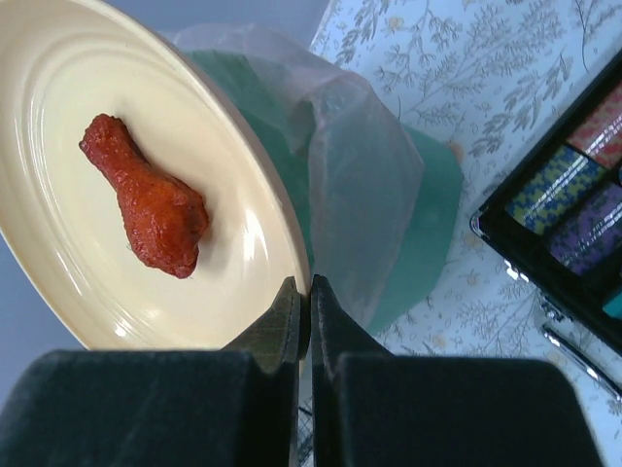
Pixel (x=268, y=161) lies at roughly 0.112 metres from the camera.
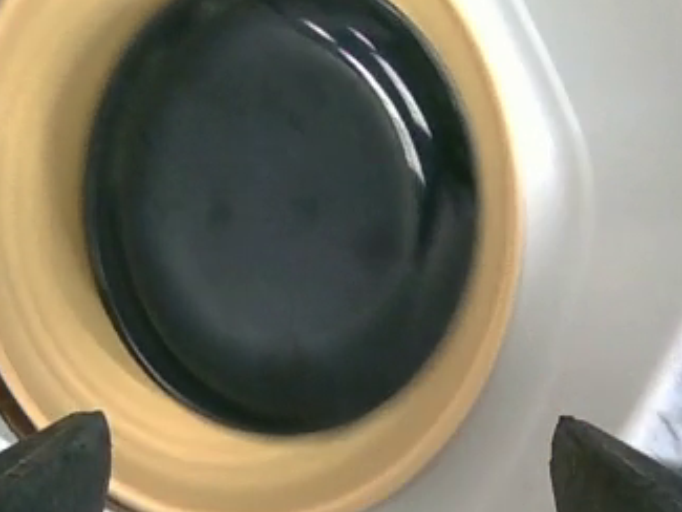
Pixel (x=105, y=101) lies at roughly 0.228 metres from the camera.
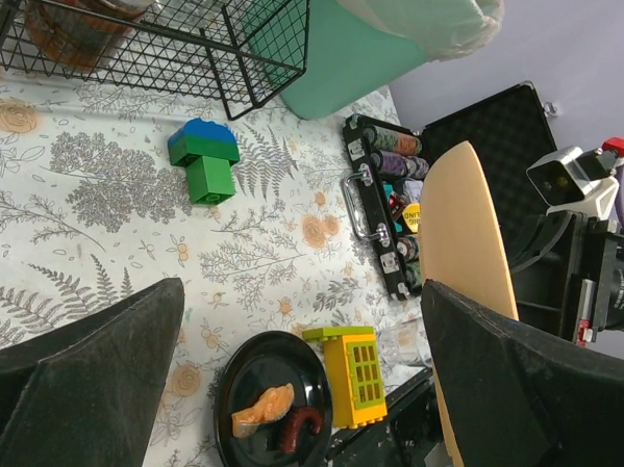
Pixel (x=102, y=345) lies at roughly 0.089 metres from the camera.
